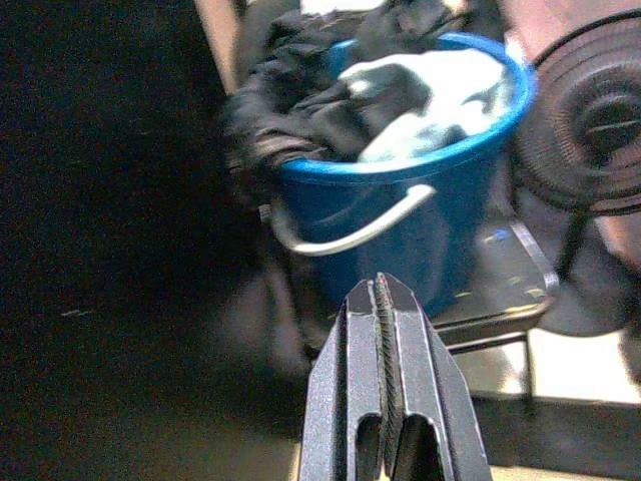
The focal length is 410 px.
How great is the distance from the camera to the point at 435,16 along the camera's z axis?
510mm

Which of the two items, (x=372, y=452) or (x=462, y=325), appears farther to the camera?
(x=462, y=325)

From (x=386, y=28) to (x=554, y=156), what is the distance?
1.297ft

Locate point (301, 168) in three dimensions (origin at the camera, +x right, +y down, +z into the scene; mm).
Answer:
(-20, -62, 350)

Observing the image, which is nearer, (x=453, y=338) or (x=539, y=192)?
(x=453, y=338)

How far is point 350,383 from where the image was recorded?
7.3 centimetres

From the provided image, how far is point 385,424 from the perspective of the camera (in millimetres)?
72

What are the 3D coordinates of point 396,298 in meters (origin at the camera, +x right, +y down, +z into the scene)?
(0.016, 0.013, 0.092)

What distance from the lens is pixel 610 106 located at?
652 millimetres

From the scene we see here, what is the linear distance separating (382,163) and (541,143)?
51.0cm

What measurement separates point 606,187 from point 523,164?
5.69 inches

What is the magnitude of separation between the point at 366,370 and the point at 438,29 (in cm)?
54.1

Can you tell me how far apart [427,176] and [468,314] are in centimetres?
28.5

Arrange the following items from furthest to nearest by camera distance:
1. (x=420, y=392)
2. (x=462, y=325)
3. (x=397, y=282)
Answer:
(x=462, y=325) > (x=397, y=282) > (x=420, y=392)

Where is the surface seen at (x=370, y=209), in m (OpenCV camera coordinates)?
(0.040, -0.028, 0.368)

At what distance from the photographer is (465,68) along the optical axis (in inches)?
17.27

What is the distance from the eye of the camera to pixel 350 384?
0.073 metres

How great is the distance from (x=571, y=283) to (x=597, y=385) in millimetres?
233

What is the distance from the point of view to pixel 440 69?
1.456ft

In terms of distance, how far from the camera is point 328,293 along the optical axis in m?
0.565

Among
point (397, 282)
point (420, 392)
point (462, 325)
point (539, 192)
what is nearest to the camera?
point (420, 392)

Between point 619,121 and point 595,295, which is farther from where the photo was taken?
point 595,295

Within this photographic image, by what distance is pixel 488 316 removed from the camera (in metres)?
0.548
